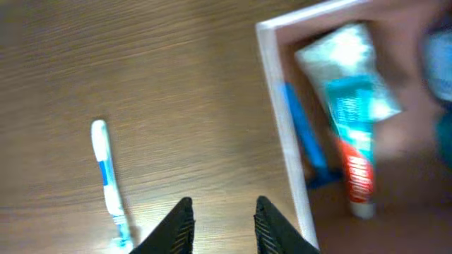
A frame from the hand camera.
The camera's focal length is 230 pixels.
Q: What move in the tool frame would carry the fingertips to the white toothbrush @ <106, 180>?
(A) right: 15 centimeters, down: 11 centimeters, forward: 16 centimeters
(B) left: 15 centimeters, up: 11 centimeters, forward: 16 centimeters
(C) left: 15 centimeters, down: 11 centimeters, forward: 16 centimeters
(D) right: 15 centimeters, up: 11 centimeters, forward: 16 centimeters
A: C
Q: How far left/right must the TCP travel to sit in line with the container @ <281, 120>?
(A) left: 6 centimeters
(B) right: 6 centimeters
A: B
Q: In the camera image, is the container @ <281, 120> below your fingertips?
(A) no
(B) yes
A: A
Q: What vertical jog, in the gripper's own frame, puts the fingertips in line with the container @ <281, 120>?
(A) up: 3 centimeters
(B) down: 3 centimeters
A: B
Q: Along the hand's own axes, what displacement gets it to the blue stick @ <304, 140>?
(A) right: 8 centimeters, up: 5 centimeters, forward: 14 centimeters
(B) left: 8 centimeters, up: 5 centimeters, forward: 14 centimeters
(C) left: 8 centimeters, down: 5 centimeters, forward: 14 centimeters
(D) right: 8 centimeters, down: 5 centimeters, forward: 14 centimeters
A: D
